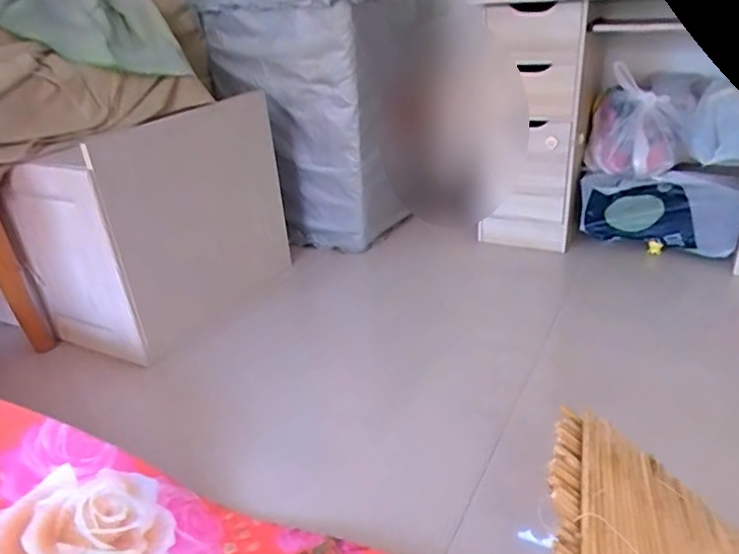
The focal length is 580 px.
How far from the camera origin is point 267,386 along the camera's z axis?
159.5cm

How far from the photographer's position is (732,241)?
1612 mm

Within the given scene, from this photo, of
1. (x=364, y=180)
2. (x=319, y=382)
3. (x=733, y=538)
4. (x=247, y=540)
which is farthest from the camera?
(x=364, y=180)

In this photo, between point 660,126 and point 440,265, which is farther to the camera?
point 440,265

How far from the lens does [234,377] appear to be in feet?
4.947

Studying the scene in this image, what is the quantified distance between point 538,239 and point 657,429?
777 millimetres

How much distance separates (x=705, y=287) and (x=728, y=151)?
16.06 inches

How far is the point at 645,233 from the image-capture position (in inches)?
69.04

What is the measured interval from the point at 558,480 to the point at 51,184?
49.89 inches

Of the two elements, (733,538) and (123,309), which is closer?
(733,538)

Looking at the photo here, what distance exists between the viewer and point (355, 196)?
1920 millimetres

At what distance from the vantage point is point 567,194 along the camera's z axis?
181.1 centimetres

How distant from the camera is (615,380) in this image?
6.566 ft

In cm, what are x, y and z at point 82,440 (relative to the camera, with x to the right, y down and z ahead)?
(-52.6, 30.0, 105.9)

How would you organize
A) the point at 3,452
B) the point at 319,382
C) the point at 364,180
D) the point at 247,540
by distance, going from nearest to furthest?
the point at 247,540, the point at 3,452, the point at 319,382, the point at 364,180

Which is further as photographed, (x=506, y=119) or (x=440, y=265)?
(x=440, y=265)

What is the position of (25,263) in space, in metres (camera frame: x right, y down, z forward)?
(-0.921, -0.035, 1.563)

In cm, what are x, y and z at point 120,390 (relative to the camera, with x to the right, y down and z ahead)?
(-58.9, 26.9, 136.7)

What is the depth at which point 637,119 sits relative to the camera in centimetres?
172.7

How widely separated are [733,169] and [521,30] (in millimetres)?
726

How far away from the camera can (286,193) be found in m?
2.118

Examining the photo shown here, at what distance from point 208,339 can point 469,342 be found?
811 mm

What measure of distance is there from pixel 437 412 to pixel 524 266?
55.1 cm
